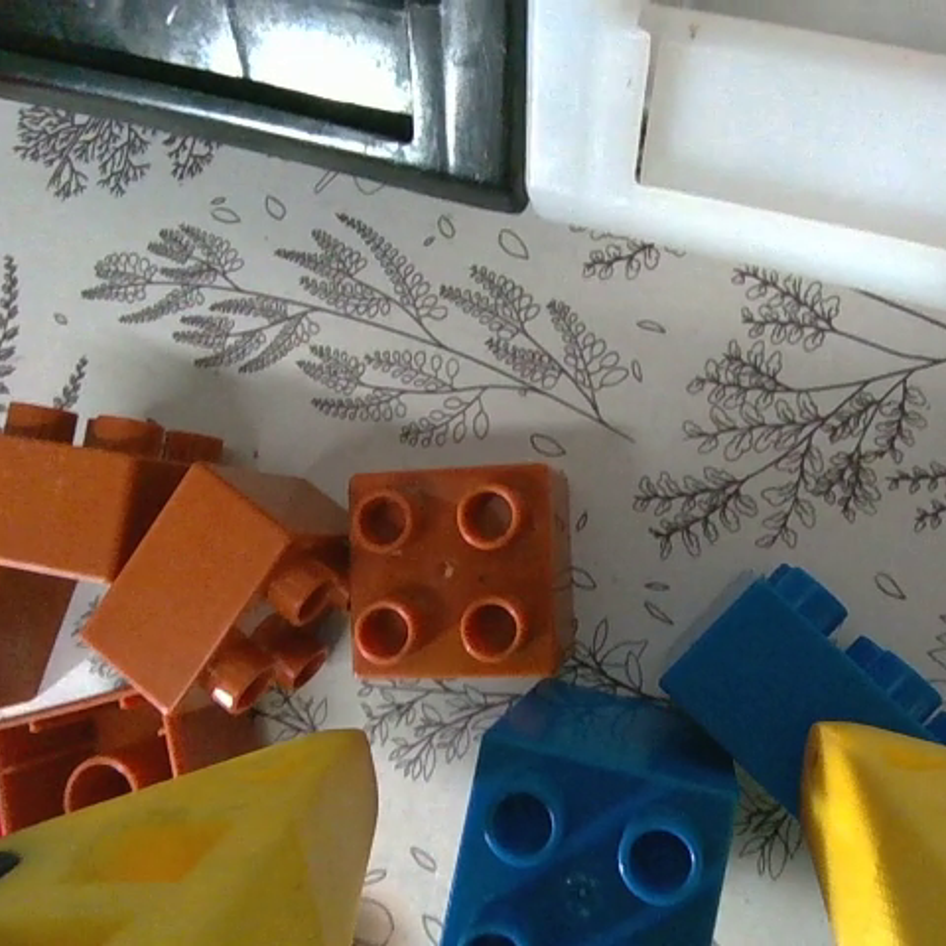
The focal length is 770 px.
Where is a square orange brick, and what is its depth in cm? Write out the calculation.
Location: (462, 572)
Edges: (461, 468), (461, 678)
Size in pixels = 678 − 468 = 210 px
Physical size ≈ 3.1 cm
Distance from the camera = focal length × physical size / size in pixels = 770 × 3.1 / 210 = 11.4 cm
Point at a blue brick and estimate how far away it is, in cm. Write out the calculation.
Location: (586, 838)
Edges: (467, 806), (729, 857)
Size in pixels = √((729 − 467)² + (857 − 806)²) = 267 px
Physical size ≈ 3.0 cm
Distance from the camera = focal length × physical size / size in pixels = 770 × 3.0 / 267 = 8.7 cm
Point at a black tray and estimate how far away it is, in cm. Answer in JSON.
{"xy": [243, 81], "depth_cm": 11.0}
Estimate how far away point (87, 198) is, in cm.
15.2
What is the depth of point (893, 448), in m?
0.126
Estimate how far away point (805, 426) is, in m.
0.128
